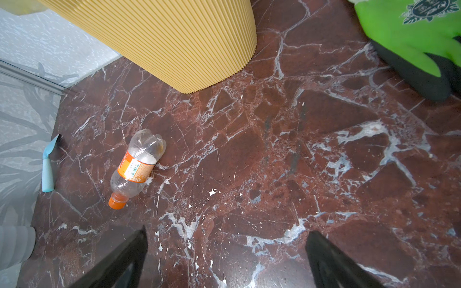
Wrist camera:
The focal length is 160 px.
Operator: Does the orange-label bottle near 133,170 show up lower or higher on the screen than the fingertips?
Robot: higher
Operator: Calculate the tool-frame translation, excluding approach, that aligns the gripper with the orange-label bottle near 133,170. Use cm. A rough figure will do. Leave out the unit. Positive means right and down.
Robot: (-16, 9)
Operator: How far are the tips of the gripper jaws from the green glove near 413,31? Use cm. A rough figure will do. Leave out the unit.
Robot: 30
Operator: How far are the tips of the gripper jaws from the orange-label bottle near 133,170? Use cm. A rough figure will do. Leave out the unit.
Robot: 27
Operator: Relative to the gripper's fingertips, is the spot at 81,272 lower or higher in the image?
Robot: lower
